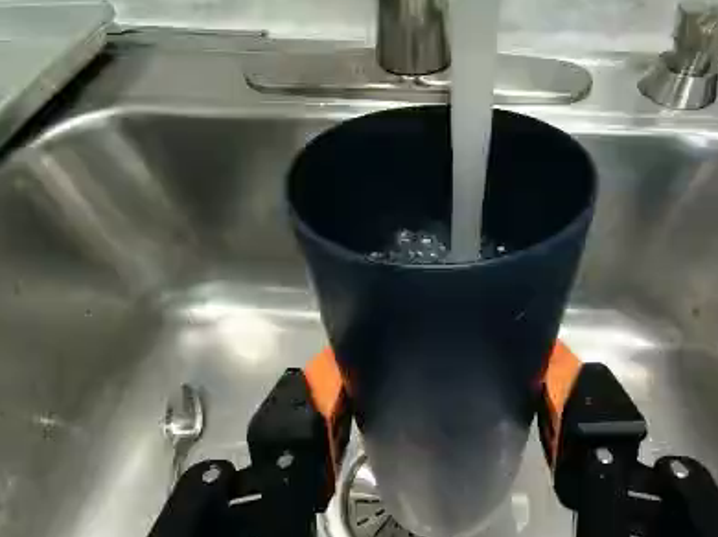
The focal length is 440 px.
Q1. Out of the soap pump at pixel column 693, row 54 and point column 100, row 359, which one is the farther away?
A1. Point column 100, row 359

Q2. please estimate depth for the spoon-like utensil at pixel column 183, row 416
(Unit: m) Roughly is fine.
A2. About 0.41 meters

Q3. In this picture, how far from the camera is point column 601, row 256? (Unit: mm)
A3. About 337 millimeters

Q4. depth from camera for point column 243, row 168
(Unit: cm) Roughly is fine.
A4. About 37 centimeters

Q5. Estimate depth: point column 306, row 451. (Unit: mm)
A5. About 127 millimeters

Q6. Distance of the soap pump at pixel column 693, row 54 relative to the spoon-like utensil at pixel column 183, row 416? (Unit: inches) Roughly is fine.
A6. About 19 inches

